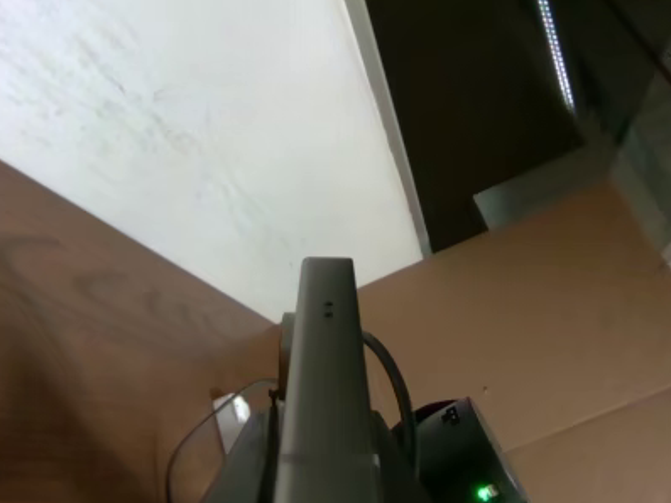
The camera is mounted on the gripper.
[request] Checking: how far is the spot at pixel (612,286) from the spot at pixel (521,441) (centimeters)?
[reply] Approximately 33.0 cm.
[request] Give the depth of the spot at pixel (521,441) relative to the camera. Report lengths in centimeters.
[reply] Approximately 98.9 cm.
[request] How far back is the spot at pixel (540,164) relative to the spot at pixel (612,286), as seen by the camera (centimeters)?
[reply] Approximately 19.4 cm.
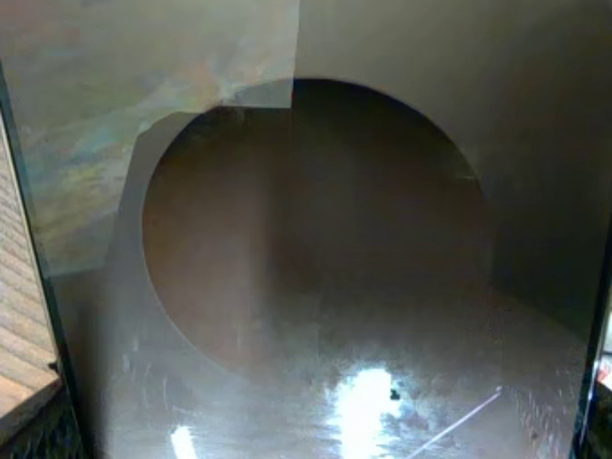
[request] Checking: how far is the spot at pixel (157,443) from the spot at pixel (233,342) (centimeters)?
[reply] Approximately 2.3 cm.
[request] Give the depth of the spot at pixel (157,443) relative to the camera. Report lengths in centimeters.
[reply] Approximately 9.3 cm.
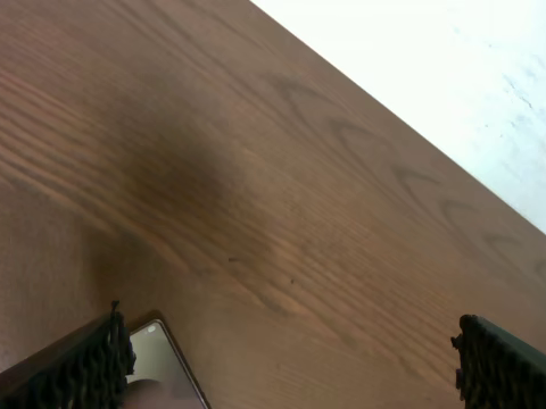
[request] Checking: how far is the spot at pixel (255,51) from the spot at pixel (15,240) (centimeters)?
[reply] Approximately 31.6 cm.
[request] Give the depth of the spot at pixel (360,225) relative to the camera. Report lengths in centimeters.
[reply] Approximately 42.4 cm.
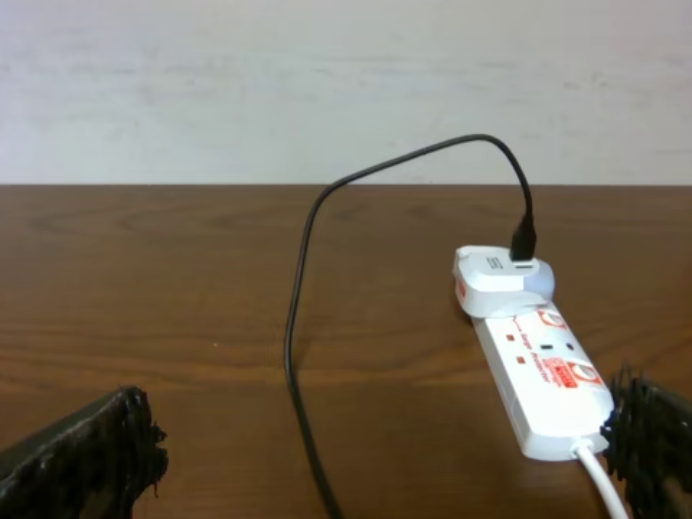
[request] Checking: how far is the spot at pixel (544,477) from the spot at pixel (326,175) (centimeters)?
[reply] Approximately 44.7 cm.
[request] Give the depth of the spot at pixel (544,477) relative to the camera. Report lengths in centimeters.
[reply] Approximately 25.7 cm.
